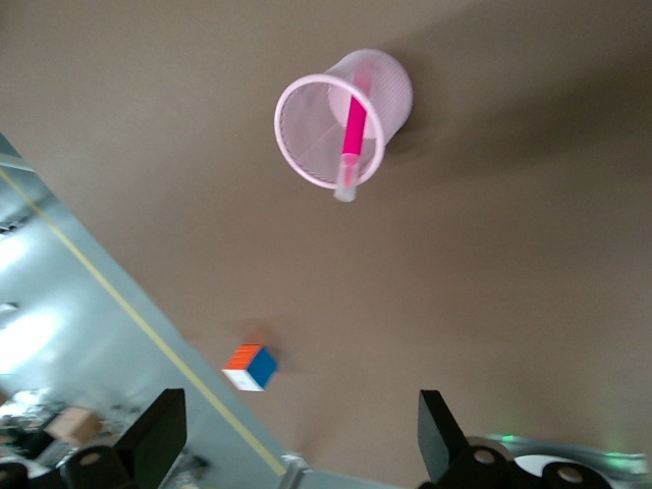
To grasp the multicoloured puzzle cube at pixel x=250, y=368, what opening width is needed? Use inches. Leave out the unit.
3.4
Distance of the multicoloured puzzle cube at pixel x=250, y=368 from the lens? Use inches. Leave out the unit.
27.8
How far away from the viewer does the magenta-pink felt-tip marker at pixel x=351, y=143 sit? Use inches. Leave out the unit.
11.1
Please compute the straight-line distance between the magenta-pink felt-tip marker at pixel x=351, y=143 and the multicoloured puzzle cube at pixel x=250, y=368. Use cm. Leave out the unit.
53.7
